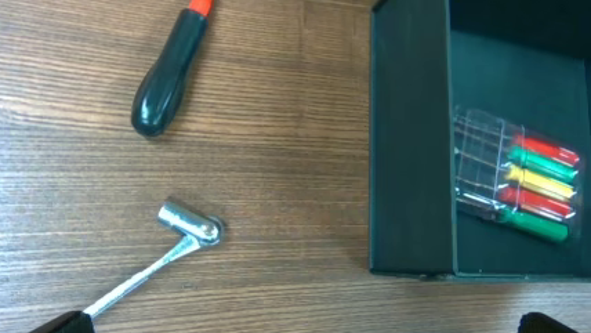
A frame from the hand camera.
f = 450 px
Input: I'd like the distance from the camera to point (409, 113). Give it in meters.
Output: 0.253m.
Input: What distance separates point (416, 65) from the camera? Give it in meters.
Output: 0.251m.
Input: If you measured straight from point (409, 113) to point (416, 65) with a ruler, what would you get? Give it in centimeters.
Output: 2.7cm.
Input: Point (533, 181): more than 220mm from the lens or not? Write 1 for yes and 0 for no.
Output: 1
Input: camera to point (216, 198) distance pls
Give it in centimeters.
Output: 25.5cm.
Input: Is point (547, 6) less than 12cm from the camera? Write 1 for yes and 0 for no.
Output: 0
